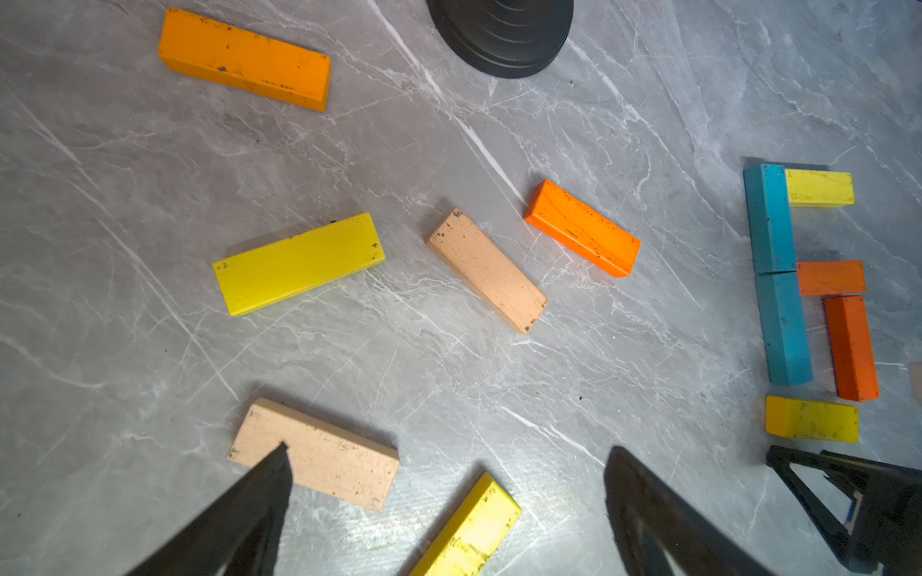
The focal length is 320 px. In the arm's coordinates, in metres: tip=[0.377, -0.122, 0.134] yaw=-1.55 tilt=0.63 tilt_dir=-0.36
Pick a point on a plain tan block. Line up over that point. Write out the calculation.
Plain tan block: at (341, 464)
Where the gripper would land: (404, 387)
Offset right in the picture ≈ -0.037 m
Offset up in the picture ≈ -0.036 m
Picture right, in the arm's axes = (cos(yaw), sin(yaw)) = (cos(-1.55), sin(-1.55)) = (0.021, -1.000)
Picture up, in the arm's axes = (-sin(yaw), cos(yaw)) = (1.000, 0.021)
Move = offset right × picture right + offset up × picture up = -0.037 × (0.021, -1.000) + (-0.036) × (1.000, 0.021) = (-0.037, 0.036) m
Goal = tip + move = (0.377, -0.122) + (-0.037, 0.036) = (0.340, -0.086) m
Distance to move = √((-0.037)² + 0.036²) = 0.052 m
Lined up already (within 0.02 m)? 0.052 ≥ 0.02, so no
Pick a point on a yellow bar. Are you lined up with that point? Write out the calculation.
Yellow bar: at (293, 265)
Where the gripper would land: (404, 387)
Offset right in the picture ≈ -0.066 m
Offset up in the picture ≈ 0.070 m
Picture right, in the arm's axes = (cos(yaw), sin(yaw)) = (cos(-1.55), sin(-1.55)) = (0.021, -1.000)
Picture up, in the arm's axes = (-sin(yaw), cos(yaw)) = (1.000, 0.021)
Move = offset right × picture right + offset up × picture up = -0.066 × (0.021, -1.000) + 0.070 × (1.000, 0.021) = (0.069, 0.067) m
Goal = tip + move = (0.377, -0.122) + (0.069, 0.067) = (0.446, -0.055) m
Distance to move = √(0.069² + 0.067²) = 0.096 m
Lined up (within 0.02 m)? 0.096 ≥ 0.02, so no
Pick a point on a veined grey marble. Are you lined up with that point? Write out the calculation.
Veined grey marble: at (158, 171)
Where the gripper would land: (404, 387)
Offset right in the picture ≈ -0.142 m
Offset up in the picture ≈ 0.121 m
Picture right, in the arm's axes = (cos(yaw), sin(yaw)) = (cos(-1.55), sin(-1.55)) = (0.021, -1.000)
Picture up, in the arm's axes = (-sin(yaw), cos(yaw)) = (1.000, 0.021)
Move = offset right × picture right + offset up × picture up = -0.142 × (0.021, -1.000) + 0.121 × (1.000, 0.021) = (0.118, 0.145) m
Goal = tip + move = (0.377, -0.122) + (0.118, 0.145) = (0.495, 0.023) m
Distance to move = √(0.118² + 0.145²) = 0.187 m
Lined up (within 0.02 m)? 0.187 ≥ 0.02, so no
